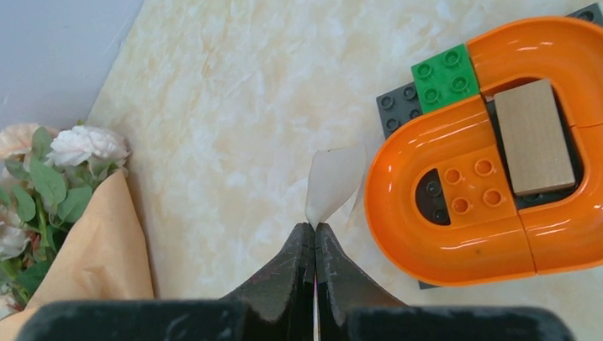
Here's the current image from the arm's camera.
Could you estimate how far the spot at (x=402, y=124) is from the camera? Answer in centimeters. It's about 22.9 cm away.
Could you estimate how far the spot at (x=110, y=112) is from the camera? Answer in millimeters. It's about 479 mm away.
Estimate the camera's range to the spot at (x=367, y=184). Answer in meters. Close to 0.216 m.
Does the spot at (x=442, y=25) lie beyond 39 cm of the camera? No
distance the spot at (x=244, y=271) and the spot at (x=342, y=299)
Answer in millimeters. Approximately 243 mm.
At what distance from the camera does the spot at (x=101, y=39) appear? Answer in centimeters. The spot at (x=101, y=39) sits about 47.0 cm away.
